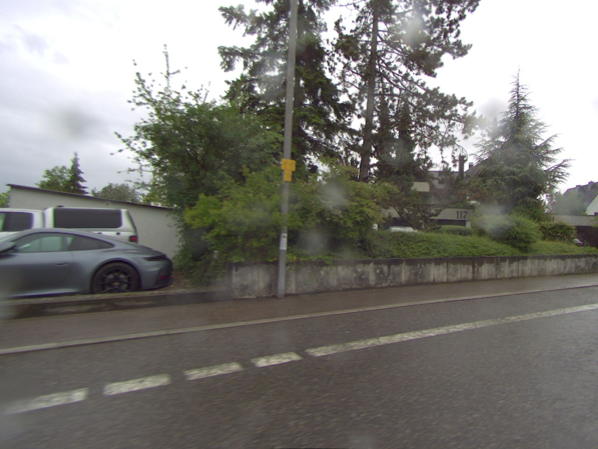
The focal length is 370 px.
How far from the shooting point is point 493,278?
10385 millimetres

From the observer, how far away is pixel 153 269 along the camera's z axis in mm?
6939

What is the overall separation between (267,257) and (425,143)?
6.78 m

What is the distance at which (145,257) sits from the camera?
688 centimetres

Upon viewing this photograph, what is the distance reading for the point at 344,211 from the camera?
8263 millimetres

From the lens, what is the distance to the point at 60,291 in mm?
6182

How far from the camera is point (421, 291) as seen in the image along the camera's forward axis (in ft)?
28.2

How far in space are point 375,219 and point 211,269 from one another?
3921 millimetres

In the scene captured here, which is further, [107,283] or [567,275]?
[567,275]

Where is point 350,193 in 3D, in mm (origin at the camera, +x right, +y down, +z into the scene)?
(1185, -683, 8366)

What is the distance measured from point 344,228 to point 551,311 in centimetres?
432

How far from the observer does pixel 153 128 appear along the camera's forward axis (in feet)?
28.0

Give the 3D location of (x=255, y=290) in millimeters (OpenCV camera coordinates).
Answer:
(-827, 1225, 7078)

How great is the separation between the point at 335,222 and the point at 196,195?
10.3ft

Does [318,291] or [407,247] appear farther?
[407,247]

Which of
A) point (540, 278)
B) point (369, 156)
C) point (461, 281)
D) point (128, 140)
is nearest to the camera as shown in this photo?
point (128, 140)

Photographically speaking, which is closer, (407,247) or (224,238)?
(224,238)

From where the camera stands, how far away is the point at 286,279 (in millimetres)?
7359

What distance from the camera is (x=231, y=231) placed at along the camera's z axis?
25.2 ft

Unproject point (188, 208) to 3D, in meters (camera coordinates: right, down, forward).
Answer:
(-2.30, -0.32, 7.79)

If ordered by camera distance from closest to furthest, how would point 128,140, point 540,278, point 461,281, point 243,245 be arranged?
point 243,245 < point 128,140 < point 461,281 < point 540,278

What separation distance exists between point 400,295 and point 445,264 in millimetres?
1705

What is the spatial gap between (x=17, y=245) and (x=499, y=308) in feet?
27.0
